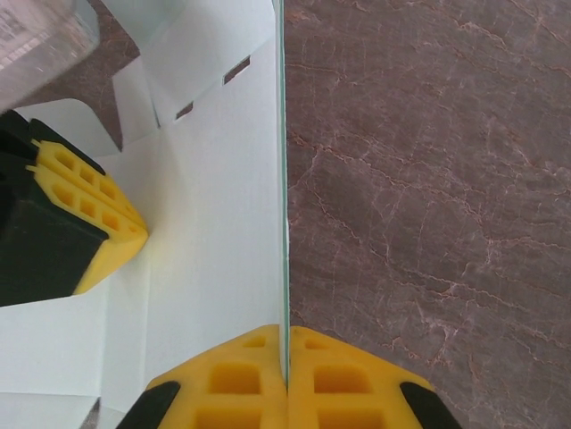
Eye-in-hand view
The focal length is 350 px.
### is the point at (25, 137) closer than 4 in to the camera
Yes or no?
no

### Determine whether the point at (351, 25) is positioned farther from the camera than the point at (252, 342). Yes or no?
yes

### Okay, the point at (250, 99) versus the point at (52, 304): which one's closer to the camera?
the point at (250, 99)

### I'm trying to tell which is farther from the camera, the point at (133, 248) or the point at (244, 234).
the point at (133, 248)

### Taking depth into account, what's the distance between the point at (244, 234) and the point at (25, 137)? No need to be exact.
4 in

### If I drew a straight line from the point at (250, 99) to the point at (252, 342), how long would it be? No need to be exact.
4 in

